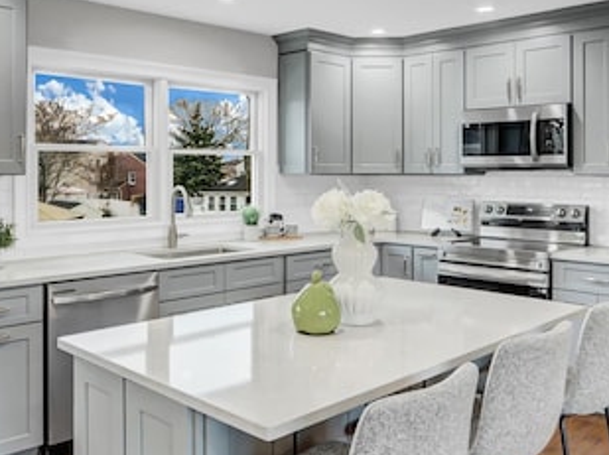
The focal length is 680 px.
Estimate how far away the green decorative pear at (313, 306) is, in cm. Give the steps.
Edges: (316, 270), (316, 335)
Physical span ~ 21.6 cm
Apparent span = 335 - 270 = 65 px
Depth = focal length * physical span / apparent span = 680 * 21.6 / 65 = 226.0 cm
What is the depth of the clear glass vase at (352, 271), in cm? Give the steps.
Edges: (351, 228), (358, 326)
Physical span ~ 34.8 cm
Apparent span = sqrt((358 - 351)**2 + (326 - 228)**2) = 98 px
Depth = focal length * physical span / apparent span = 680 * 34.8 / 98 = 241.5 cm
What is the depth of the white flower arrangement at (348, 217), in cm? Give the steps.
Edges: (314, 201), (393, 226)
Physical span ~ 29.5 cm
Apparent span = sqrt((393 - 314)**2 + (226 - 201)**2) = 83 px
Depth = focal length * physical span / apparent span = 680 * 29.5 / 83 = 241.7 cm
